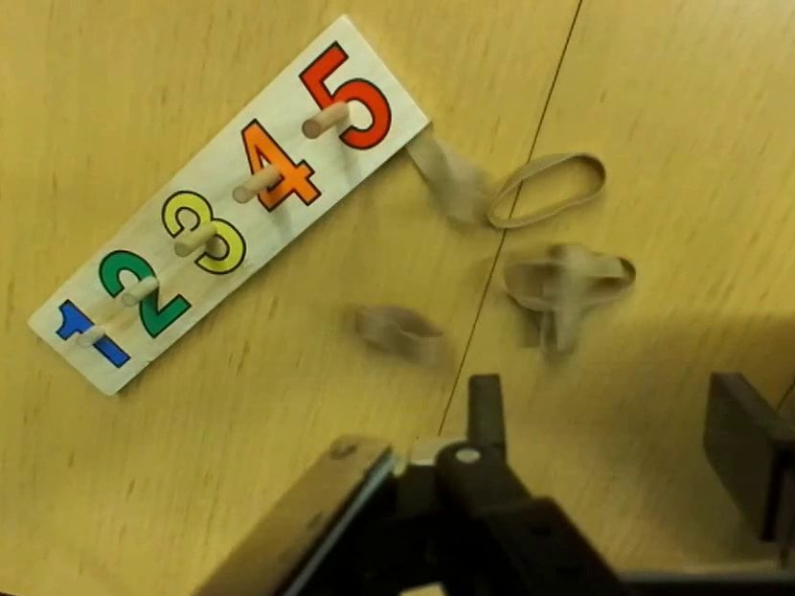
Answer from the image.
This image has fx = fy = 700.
the board at pixel x=375, y=68 width (real) = 5.4 centimetres
